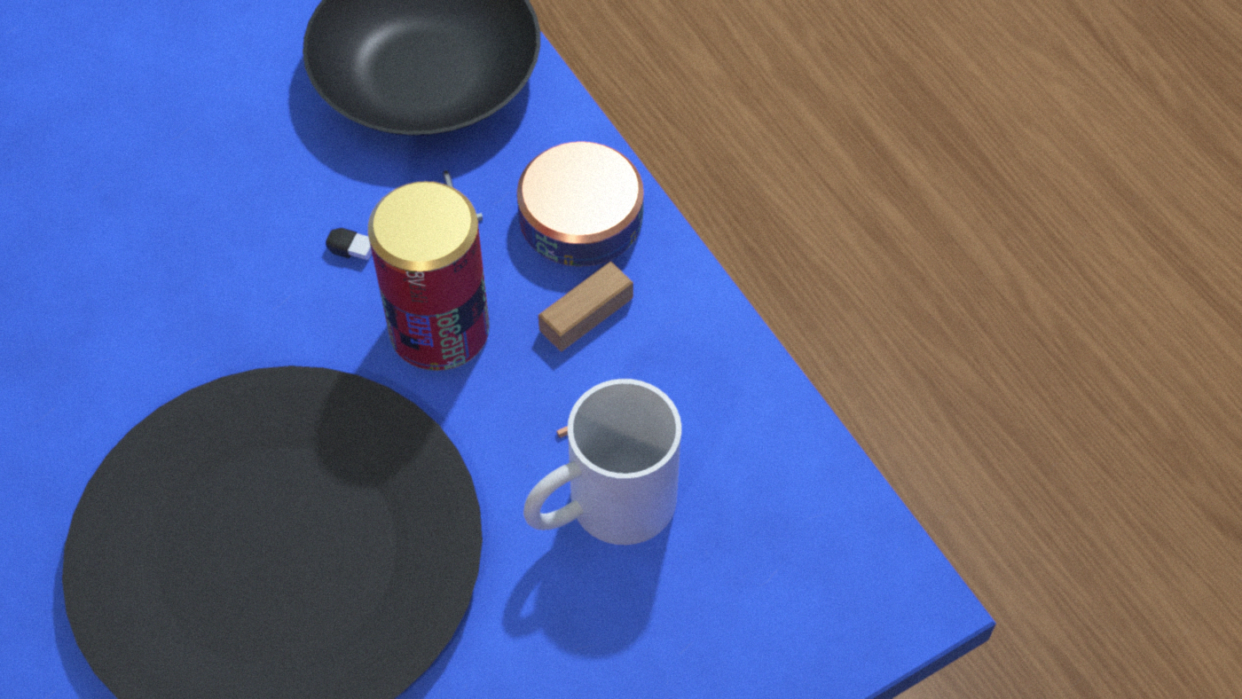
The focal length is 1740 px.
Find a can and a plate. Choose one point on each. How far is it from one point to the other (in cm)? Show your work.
Can: pixel (580, 203), depth ≈ 115.5 cm
Plate: pixel (273, 543), depth ≈ 105.8 cm
Gap across the image ≈ 28.3 cm
Depth gap = 115.5 − 105.8 = 9.7 cm
Straight-line distance = √(gap across the image² + depth gap²) = √(28.3² + 9.7²) = 29.9 cm
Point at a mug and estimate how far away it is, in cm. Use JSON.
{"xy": [619, 444], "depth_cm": 108.4}
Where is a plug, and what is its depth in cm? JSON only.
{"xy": [348, 243], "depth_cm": 116.4}
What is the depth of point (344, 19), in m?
1.261
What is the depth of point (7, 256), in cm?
117.4
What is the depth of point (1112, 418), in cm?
189.9
